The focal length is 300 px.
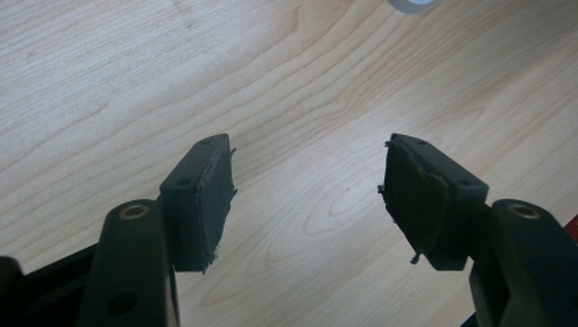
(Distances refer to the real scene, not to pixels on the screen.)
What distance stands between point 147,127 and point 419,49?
198mm

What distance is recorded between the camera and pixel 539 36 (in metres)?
0.252

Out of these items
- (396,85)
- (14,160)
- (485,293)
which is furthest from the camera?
(396,85)

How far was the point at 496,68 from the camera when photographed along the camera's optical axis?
0.239 m

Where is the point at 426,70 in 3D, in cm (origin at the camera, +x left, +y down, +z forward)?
(-10.3, -7.1, 22.2)

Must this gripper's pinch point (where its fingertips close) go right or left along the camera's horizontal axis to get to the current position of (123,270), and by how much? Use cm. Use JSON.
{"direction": "left", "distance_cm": 3.7}

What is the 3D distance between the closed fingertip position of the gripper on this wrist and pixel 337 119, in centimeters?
10.3

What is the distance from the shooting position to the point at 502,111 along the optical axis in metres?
0.239

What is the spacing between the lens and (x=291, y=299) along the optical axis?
19.0 cm

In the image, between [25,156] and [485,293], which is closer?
[485,293]

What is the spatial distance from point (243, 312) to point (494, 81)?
0.846 feet

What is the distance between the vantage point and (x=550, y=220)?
0.068m

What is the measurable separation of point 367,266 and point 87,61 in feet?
0.706

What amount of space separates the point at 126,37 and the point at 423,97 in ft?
0.667

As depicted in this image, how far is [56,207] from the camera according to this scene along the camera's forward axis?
6.30 inches

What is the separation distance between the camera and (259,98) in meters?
0.190

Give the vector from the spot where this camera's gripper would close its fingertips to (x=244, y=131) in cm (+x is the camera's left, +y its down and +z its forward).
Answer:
(3.3, -1.6, 7.9)

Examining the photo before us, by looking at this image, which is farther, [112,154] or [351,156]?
[351,156]

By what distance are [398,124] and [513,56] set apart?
4.98 inches

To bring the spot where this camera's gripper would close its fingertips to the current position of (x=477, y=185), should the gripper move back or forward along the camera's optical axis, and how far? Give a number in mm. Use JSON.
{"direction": "back", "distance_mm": 33}

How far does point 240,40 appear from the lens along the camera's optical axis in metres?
0.188

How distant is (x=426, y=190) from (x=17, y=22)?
21.7cm

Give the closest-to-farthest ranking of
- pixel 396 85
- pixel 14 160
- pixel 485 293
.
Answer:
pixel 485 293 < pixel 14 160 < pixel 396 85

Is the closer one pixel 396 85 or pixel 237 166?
pixel 237 166

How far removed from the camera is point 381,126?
0.211 m

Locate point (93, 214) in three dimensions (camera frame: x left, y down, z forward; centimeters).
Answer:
(11.0, 2.8, 16.4)

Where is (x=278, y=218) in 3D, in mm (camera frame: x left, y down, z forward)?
(7, 35, 190)
